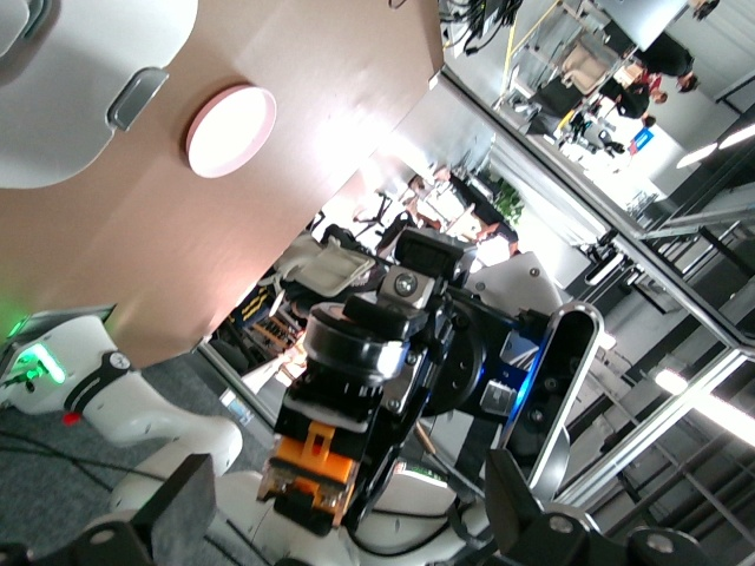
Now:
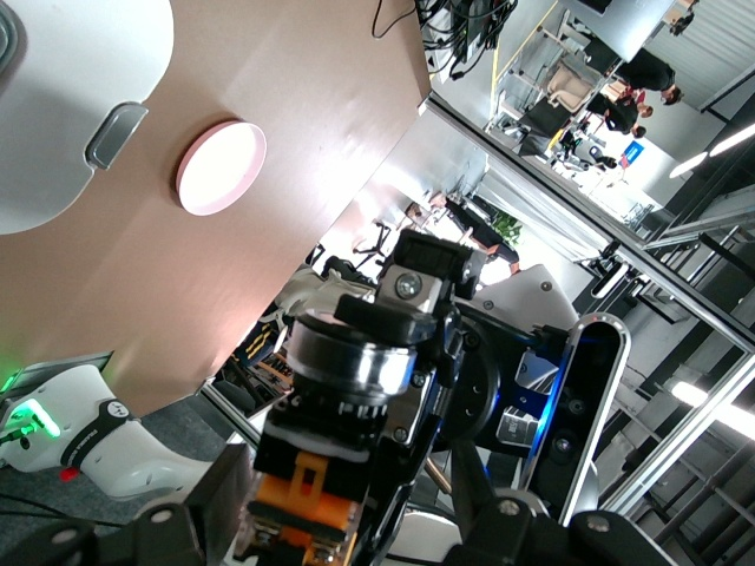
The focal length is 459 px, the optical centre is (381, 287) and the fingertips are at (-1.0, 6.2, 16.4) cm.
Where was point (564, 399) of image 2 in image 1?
[541, 376]
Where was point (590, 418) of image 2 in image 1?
[562, 394]
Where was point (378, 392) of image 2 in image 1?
[376, 376]
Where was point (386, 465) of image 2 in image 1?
[380, 429]
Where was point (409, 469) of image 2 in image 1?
[400, 433]
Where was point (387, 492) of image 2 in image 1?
[380, 451]
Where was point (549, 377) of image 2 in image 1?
[530, 356]
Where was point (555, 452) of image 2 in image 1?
[529, 421]
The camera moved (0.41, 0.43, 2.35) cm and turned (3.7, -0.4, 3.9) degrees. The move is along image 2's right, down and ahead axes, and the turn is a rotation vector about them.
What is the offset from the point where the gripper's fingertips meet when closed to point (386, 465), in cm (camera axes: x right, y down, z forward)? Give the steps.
Match in image 1: (380, 429)
Lens distortion: small
Corrected for the turn = (380, 429) rotated by (-3.7, 0.4, -3.9) degrees = (394, 462)
Disparity in x = 394 - 386 = 8 px, too small to triangulate
Estimated depth ≈ 17.7 cm
Right of the camera = (x - centre x) * depth / focal length = (386 - 381) * 17.7 / 459 = 0.2 cm
Down from the camera = (y - centre y) * depth / focal length = (465 - 287) * 17.7 / 459 = 6.9 cm
From the fingertips = (right, down, depth) - fingertips = (0.2, 6.9, 17.7) - (-1.0, 6.2, 16.4) = (1.2, 0.7, 1.3) cm
Is that point where the fingertips would close? maybe
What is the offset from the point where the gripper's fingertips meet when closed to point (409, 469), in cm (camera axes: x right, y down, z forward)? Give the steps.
Match in image 1: (400, 433)
Lens distortion: small, but the parallax is too slight for a reliable depth
Estimated depth ≈ 18.5 cm
Right of the camera = (x - centre x) * depth / focal length = (409 - 381) * 18.5 / 459 = 1.1 cm
Down from the camera = (y - centre y) * depth / focal length = (469 - 287) * 18.5 / 459 = 7.3 cm
From the fingertips = (right, down, depth) - fingertips = (1.1, 7.3, 18.5) - (-1.0, 6.2, 16.4) = (2.1, 1.1, 2.1) cm
Is that point where the fingertips would close? no
